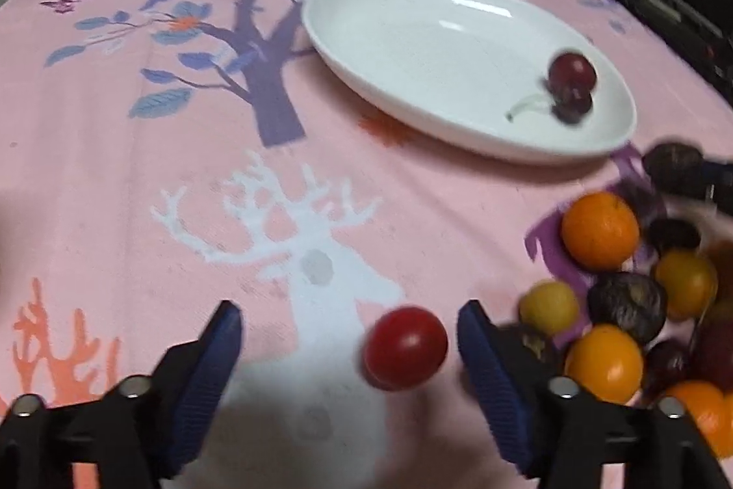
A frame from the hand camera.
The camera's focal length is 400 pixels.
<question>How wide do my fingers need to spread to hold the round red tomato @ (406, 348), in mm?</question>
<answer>32mm</answer>
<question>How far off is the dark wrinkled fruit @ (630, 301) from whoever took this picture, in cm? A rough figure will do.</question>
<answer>15cm</answer>
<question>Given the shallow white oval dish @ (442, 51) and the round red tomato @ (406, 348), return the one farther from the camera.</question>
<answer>the shallow white oval dish</answer>
